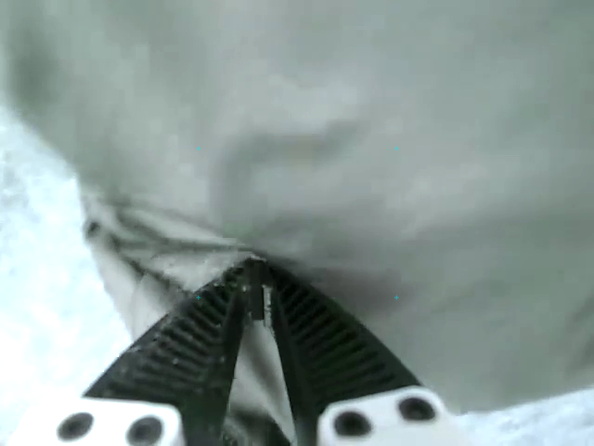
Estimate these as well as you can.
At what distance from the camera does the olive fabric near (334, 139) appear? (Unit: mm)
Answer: 110
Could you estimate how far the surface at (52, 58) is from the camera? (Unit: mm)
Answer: 102
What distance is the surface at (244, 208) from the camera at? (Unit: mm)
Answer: 120
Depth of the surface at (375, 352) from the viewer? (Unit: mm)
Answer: 91
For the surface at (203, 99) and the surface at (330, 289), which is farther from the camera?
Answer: surface at (330, 289)
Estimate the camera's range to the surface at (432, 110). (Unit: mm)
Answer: 106
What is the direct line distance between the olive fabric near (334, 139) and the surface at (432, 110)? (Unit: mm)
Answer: 25
